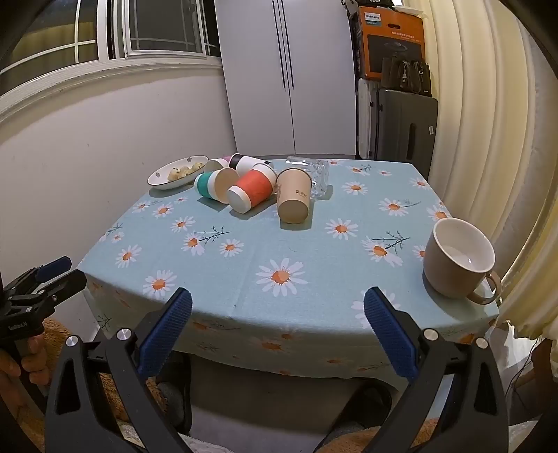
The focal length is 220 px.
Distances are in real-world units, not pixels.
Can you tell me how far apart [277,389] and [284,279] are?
43.4 centimetres

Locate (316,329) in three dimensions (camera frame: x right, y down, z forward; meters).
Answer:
(0.044, 0.107, 0.217)

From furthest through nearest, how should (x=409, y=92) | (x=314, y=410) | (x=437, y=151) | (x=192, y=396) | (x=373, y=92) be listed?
(x=373, y=92)
(x=437, y=151)
(x=409, y=92)
(x=192, y=396)
(x=314, y=410)

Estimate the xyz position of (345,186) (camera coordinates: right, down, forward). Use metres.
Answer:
(0.153, -0.103, 0.455)

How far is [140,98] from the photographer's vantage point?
0.699 m

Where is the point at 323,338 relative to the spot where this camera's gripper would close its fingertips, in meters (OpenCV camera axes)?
(0.052, 0.085, 0.089)

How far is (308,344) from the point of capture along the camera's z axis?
236mm

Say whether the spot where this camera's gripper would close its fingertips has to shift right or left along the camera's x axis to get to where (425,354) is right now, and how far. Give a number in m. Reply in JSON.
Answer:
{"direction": "right", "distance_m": 0.054}

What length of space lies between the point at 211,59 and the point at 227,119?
0.552m

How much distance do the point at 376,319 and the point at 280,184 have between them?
12.35 inches

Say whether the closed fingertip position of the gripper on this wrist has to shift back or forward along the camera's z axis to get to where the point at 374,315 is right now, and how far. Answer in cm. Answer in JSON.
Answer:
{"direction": "back", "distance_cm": 3.5}

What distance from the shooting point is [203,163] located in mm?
612

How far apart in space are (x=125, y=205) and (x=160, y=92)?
615mm

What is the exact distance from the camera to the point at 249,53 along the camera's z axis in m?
1.194

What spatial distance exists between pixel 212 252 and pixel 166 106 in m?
1.022

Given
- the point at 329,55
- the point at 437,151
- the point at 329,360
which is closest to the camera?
the point at 329,360

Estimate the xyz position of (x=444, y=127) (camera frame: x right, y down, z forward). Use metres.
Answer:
(0.926, -0.578, 0.798)

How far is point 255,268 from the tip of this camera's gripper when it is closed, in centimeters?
17.2

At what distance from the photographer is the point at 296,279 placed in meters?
0.274

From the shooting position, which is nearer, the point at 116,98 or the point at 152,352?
the point at 152,352

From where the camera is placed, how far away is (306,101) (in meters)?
1.395

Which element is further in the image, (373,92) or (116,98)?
(373,92)

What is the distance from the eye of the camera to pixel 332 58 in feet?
3.710

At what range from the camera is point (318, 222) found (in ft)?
1.195

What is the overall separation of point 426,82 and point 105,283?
5.115 feet

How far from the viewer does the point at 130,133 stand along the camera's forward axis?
707 mm

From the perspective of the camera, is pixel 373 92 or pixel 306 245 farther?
pixel 373 92
